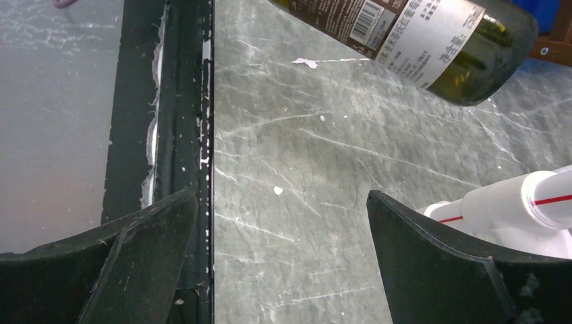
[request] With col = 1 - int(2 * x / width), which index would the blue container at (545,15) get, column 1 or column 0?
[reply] column 0
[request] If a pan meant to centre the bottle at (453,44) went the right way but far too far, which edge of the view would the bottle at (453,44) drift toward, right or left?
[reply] left
